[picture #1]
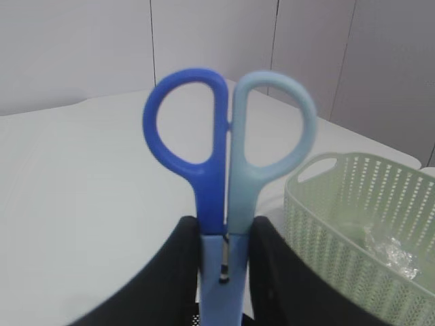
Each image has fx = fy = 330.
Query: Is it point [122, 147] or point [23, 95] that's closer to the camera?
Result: Point [122, 147].
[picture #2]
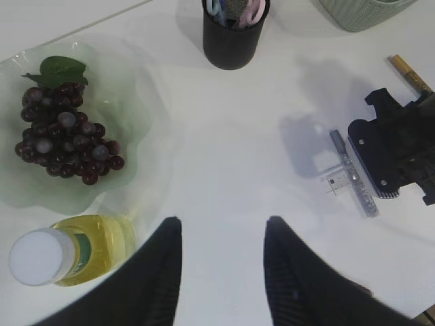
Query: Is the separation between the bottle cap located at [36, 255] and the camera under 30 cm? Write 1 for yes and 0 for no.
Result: 1
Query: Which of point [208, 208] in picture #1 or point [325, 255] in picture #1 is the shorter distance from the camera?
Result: Point [208, 208] in picture #1.
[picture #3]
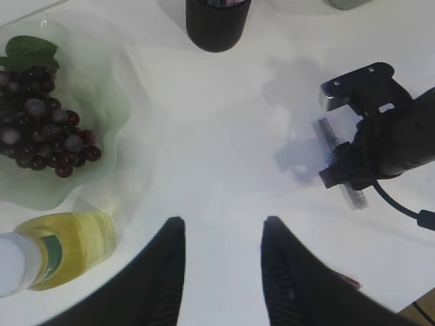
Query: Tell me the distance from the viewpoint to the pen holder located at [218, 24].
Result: 39.9 cm.
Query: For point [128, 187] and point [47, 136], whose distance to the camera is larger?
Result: Point [128, 187].
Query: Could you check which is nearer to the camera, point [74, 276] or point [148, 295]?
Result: Point [148, 295].
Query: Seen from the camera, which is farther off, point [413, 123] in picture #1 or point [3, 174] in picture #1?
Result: Point [413, 123] in picture #1.
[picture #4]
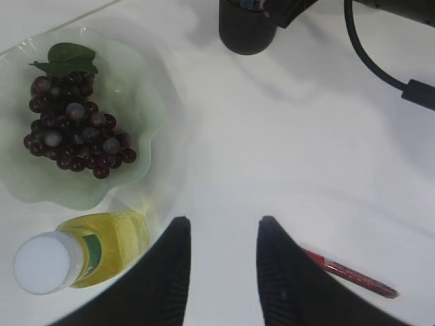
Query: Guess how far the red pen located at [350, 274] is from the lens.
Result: 41.0 cm.
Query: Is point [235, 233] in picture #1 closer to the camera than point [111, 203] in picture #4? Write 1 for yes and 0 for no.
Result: 1
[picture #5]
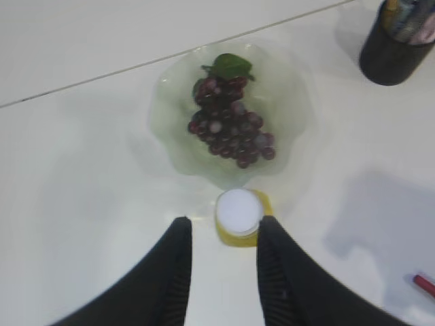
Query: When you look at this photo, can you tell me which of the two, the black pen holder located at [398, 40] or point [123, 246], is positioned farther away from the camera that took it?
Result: Point [123, 246].
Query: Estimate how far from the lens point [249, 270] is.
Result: 45.8 cm.
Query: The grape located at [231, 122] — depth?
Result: 44.1 cm.
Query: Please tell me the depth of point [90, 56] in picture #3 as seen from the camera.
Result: 41.3 cm.
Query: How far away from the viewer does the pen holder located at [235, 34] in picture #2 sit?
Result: 41.1 cm.
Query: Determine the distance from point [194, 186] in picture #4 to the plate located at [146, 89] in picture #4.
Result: 13.7 cm.
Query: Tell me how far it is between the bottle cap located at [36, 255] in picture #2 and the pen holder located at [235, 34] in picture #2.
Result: 31.5 cm.
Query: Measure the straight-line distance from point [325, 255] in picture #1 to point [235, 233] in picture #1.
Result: 21.2 cm.
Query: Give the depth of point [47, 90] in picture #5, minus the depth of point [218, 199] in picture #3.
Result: 14.8 cm.
